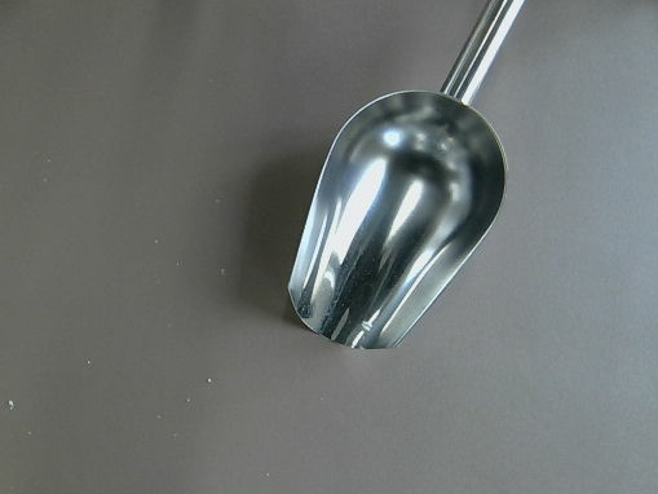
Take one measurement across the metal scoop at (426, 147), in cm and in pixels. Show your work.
True span: about 19.2 cm
Edges: (348, 345), (477, 22)
Apparent span = sqrt((477 - 348)^2 + (345 - 22)^2) = 348 px
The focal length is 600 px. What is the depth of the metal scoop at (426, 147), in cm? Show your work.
Depth = focal length * true span / apparent span = 600 * 19.2 / 348 = 33.1 cm
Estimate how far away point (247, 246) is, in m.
0.354
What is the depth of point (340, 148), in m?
0.327
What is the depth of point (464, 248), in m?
0.325
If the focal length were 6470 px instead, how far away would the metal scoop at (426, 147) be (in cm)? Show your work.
Depth = focal length * true span / apparent span = 6470 * 19.2 / 348 = 357.0 cm
